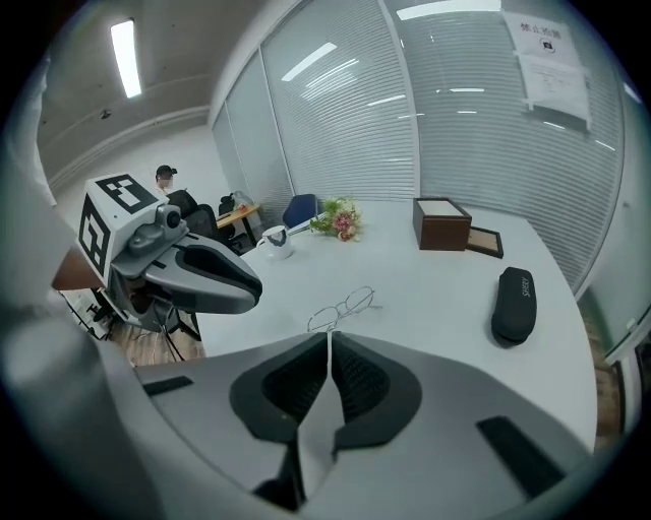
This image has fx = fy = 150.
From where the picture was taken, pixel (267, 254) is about 493 mm away.
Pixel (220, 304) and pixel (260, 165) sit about 1980 mm from each other.
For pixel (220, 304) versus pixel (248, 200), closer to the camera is pixel (220, 304).
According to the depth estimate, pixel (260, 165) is 1564 mm from the camera.
